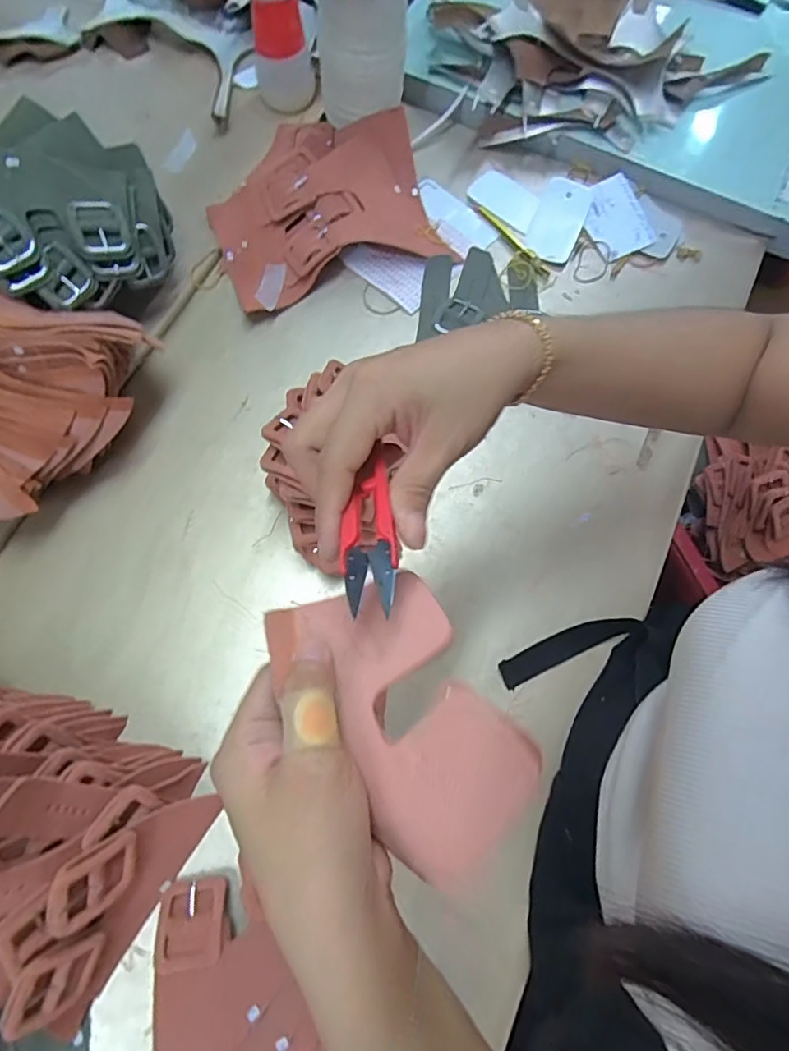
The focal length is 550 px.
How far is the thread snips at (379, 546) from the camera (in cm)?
23.8
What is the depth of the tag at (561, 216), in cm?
59.5
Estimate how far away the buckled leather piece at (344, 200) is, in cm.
57.4
